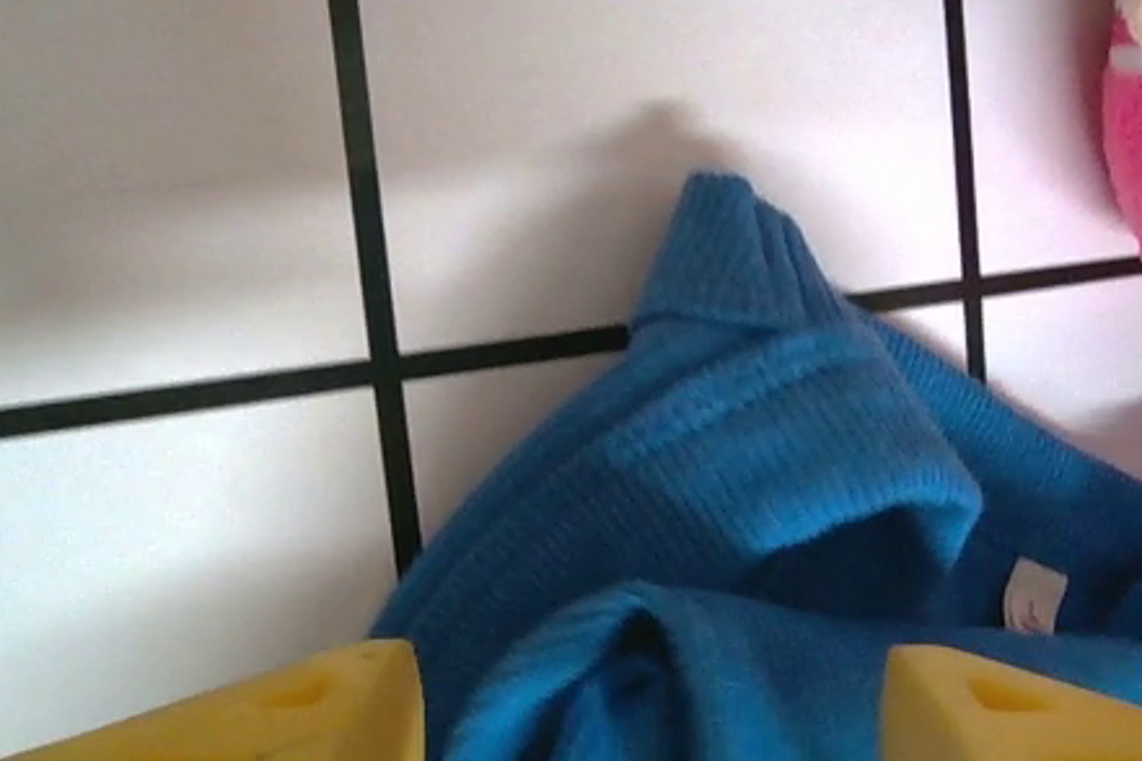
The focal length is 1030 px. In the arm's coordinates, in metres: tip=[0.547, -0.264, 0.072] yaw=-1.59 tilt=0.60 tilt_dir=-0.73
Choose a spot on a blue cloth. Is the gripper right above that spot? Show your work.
Blue cloth: pixel (653, 619)
Spot straight below the gripper: (573, 630)
Error right in the image ≈ 0.009 m
Error up in the image ≈ 0.000 m
Image right, in the arm's axes = (cos(yaw), sin(yaw)) = (cos(-1.59), sin(-1.59)) = (-0.019, -1.000)
Image up, in the arm's axes = (-sin(yaw), cos(yaw)) = (1.000, -0.019)
Move = error right × image right + error up × image up = 0.009 × (-0.019, -1.000) + 0.000 × (1.000, -0.019) = (0.000, -0.009) m
Goal = tip + move = (0.547, -0.264) + (0.000, -0.009) = (0.547, -0.273) m
Length of the move = √(0.000² + (-0.009)²) = 0.009 m
Lined up (within 0.02 m)? 0.009 < 0.02, so yes
